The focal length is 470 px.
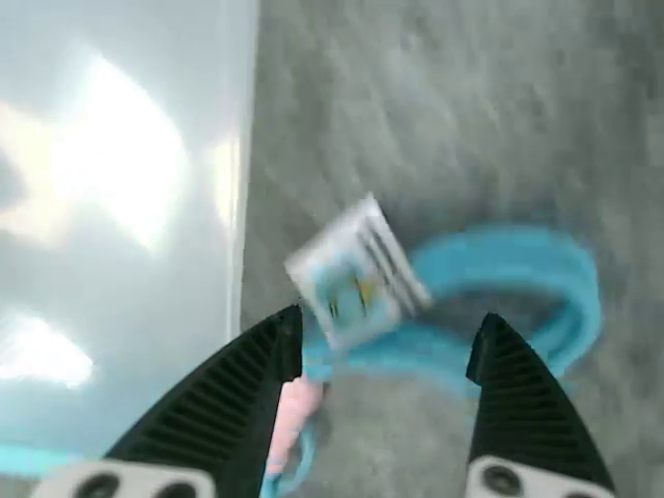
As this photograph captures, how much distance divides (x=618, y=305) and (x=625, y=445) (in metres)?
0.053

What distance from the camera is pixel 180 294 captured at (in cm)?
13.3

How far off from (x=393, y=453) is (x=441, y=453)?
16 millimetres

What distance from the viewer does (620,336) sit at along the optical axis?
14.1 cm

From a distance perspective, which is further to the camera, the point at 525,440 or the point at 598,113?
the point at 598,113

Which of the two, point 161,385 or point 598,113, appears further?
point 161,385

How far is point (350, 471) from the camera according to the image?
0.156 meters

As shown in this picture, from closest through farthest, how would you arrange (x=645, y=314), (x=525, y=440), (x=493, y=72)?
(x=525, y=440), (x=493, y=72), (x=645, y=314)

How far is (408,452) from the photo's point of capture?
0.154 m

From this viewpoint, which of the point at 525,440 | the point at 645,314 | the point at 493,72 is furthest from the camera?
the point at 645,314

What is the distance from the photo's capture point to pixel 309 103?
0.383 ft

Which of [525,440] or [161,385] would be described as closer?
[525,440]

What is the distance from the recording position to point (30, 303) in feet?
0.436

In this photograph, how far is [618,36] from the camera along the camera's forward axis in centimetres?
11.4

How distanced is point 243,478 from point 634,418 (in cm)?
13.1

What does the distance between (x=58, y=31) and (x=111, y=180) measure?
36 millimetres

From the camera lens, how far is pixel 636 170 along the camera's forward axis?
125mm

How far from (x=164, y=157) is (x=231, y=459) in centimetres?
7.6

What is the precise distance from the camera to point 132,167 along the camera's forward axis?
121 millimetres

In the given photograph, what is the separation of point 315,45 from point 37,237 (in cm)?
8.9

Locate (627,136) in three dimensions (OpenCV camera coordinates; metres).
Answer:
(0.074, -0.030, 0.122)

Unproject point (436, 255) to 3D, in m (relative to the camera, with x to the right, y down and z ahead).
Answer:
(0.026, 0.002, 0.130)

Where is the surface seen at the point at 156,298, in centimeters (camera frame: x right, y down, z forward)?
(-5.3, 1.4, 13.3)
